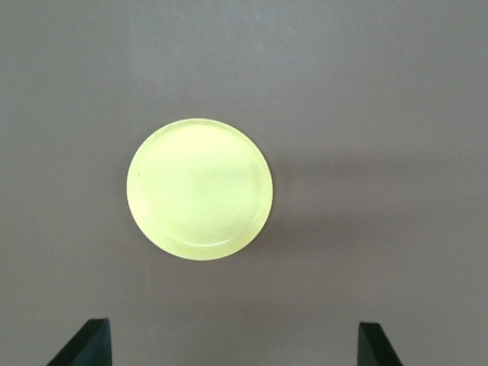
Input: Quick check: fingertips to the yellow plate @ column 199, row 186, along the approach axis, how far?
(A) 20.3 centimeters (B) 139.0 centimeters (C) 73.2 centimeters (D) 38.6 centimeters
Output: (D)
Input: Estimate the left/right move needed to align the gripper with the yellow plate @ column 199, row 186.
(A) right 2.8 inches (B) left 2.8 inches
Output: (B)
